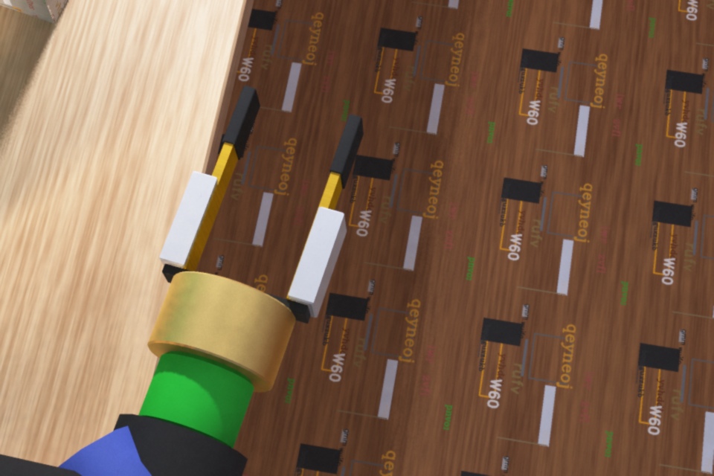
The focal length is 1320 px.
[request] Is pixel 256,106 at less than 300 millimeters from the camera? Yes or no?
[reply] no
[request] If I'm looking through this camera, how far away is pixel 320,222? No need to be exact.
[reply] 782 millimeters from the camera.
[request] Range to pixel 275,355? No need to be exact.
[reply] 758 millimeters or so.
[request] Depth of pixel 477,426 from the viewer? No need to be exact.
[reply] 1783 millimeters, roughly.
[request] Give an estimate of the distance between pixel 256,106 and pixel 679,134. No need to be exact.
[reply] About 1242 millimeters, straight-line.
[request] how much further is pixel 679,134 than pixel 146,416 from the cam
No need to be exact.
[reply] 1207 millimeters, approximately.
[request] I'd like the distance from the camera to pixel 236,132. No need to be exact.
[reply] Its depth is about 807 millimeters.
